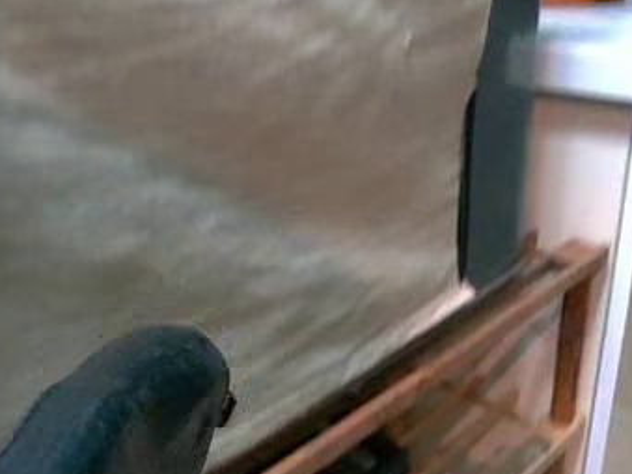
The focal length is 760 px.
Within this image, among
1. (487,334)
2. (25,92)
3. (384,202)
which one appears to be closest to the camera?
(25,92)

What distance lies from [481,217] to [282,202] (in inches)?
7.28

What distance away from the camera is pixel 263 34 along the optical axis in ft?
1.023

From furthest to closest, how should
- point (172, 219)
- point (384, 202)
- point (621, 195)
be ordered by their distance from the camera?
1. point (621, 195)
2. point (384, 202)
3. point (172, 219)

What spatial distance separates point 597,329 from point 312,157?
0.423 m

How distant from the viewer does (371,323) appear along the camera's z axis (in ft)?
1.362

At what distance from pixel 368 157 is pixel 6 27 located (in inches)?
7.00

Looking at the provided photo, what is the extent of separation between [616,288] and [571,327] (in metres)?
0.053

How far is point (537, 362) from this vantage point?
0.692 meters

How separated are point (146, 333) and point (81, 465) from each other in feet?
0.093

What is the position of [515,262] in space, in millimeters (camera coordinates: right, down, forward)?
(149, 18, 552)

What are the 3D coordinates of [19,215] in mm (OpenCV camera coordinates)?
(-99, -7, 267)

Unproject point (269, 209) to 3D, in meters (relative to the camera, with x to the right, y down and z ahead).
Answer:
(-0.020, -0.012, 0.341)

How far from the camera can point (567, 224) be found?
0.656 metres

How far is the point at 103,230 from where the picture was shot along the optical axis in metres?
0.288

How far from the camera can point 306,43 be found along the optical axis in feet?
1.075

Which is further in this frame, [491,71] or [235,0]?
[491,71]

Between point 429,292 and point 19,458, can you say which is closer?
point 19,458

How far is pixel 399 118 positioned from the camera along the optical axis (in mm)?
387

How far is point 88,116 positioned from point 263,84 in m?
0.075

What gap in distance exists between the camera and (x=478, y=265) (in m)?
0.497

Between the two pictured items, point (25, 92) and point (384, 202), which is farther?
point (384, 202)

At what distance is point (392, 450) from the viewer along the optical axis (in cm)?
62.4
